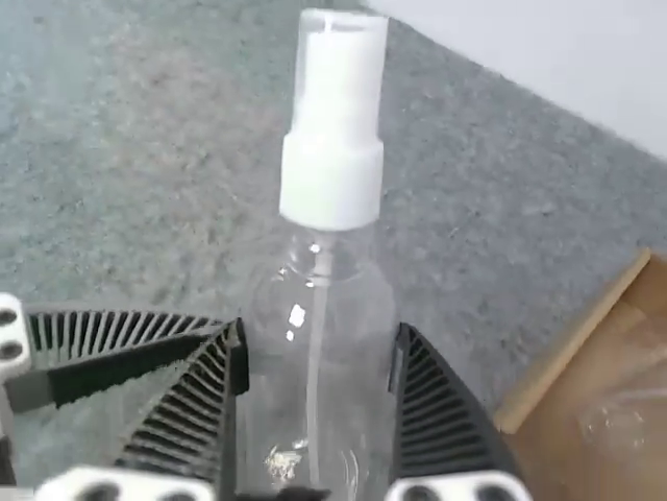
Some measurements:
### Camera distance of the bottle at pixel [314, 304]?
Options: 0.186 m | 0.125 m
0.125 m

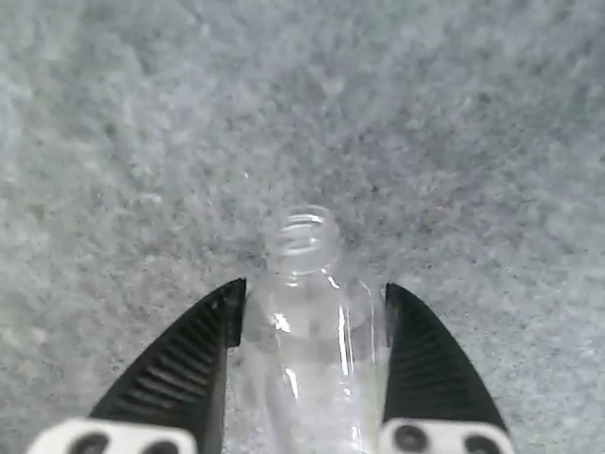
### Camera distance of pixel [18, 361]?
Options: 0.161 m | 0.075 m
0.161 m

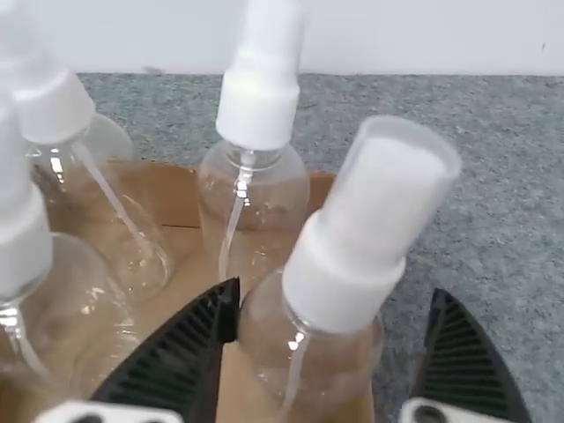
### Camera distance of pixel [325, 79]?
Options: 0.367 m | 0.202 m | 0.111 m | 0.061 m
0.367 m

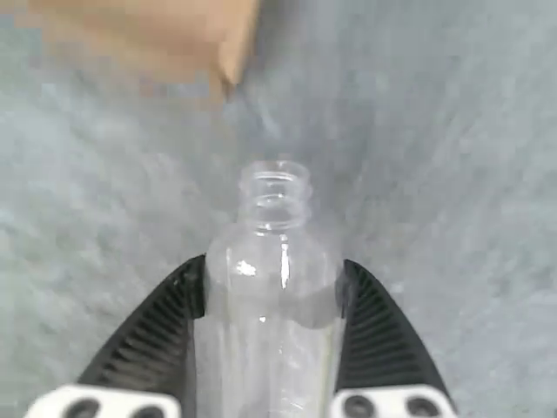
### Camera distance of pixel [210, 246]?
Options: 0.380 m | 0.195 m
0.195 m

